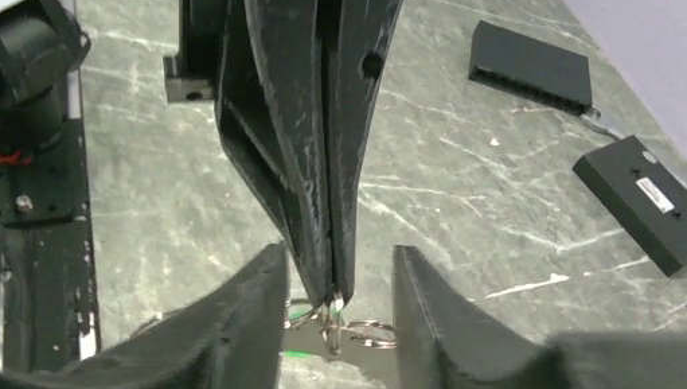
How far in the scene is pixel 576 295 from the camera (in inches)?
22.44

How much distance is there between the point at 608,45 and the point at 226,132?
30.98 inches

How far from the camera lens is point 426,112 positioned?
0.68 m

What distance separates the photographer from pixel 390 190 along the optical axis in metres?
0.60

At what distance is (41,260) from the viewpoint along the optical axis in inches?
18.61

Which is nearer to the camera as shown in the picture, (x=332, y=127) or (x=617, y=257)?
(x=332, y=127)

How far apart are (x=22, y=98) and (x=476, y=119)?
1.551 feet

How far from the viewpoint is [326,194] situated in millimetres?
186

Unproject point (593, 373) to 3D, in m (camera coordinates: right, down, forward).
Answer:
(0.015, 0.011, 0.034)

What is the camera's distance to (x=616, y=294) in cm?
58.3

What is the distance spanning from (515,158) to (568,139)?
91 millimetres

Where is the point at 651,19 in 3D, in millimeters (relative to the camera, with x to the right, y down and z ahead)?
(420, -239, 773)

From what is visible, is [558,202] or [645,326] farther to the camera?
[558,202]

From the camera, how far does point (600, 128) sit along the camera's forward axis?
73.2 cm

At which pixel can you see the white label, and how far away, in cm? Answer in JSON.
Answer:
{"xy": [659, 195], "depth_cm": 64.8}

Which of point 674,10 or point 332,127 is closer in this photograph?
point 332,127

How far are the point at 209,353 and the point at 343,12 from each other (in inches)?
4.48

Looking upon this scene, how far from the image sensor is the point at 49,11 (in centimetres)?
43.4
